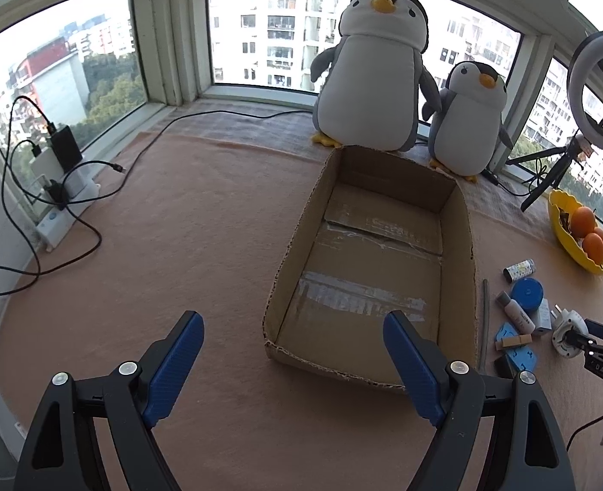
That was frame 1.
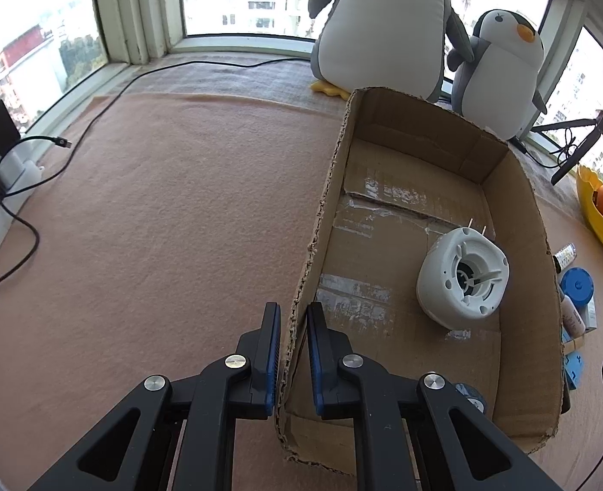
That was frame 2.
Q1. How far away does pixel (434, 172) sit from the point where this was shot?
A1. ~23.3 centimetres

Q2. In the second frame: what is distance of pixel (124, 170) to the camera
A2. ~20.6 centimetres

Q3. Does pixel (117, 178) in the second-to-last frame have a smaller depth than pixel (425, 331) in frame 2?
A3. No

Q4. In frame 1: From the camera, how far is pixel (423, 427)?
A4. ~18.1 centimetres

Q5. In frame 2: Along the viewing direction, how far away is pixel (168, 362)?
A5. ~13.5 centimetres

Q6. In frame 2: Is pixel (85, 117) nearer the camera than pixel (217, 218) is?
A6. No

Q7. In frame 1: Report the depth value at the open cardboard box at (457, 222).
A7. ~27.1 centimetres

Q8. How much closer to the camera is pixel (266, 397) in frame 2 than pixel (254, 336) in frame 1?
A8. 16.0 centimetres

